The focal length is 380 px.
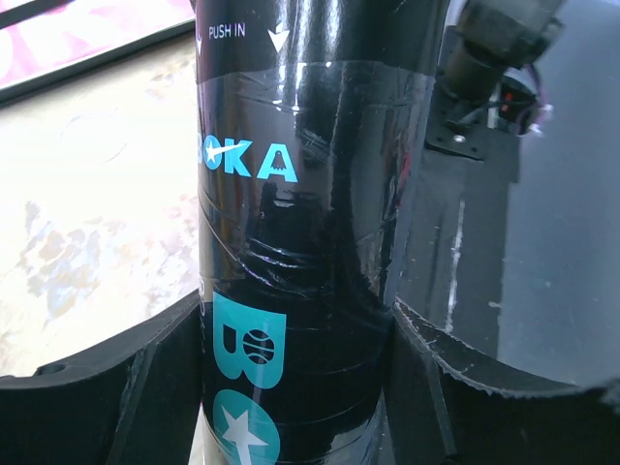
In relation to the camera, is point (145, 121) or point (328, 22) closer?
point (328, 22)

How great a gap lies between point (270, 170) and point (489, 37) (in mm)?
359

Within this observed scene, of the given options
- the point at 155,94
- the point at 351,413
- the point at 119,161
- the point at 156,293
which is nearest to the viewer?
the point at 351,413

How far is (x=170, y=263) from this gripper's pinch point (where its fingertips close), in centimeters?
23.0

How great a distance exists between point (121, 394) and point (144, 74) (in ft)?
1.409

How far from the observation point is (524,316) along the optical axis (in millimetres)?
356

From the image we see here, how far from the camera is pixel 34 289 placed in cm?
31.9

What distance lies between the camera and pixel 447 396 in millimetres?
69

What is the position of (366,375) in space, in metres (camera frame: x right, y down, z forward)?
(0.014, 0.038, 0.102)

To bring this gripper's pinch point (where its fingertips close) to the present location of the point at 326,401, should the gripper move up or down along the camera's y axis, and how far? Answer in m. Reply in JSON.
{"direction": "down", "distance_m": 0.019}

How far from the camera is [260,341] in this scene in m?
0.092

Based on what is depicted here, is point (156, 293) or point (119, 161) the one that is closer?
point (156, 293)

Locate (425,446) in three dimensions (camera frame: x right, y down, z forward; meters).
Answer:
(0.024, 0.046, 0.082)

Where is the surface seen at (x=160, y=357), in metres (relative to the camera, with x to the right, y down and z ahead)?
(-0.038, 0.030, 0.092)

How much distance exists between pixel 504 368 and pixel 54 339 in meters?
0.346

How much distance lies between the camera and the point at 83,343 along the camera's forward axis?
30.8 cm

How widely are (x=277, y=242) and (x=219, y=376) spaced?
44mm

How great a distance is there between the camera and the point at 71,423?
0.059m

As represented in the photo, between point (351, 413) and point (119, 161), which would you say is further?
point (119, 161)

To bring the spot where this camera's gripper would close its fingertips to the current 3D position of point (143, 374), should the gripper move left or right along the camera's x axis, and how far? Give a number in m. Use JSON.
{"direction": "left", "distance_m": 0.030}

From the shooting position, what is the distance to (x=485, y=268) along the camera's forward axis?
1.216 ft

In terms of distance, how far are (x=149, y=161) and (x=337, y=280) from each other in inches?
13.65

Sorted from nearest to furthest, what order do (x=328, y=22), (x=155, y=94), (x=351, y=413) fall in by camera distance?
(x=328, y=22) → (x=351, y=413) → (x=155, y=94)

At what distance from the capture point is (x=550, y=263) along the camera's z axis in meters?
0.381

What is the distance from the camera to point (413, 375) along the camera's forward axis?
9.2 cm

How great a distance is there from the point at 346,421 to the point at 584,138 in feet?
1.640

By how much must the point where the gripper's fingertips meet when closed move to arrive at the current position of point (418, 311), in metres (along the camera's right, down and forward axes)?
(0.103, 0.046, 0.200)
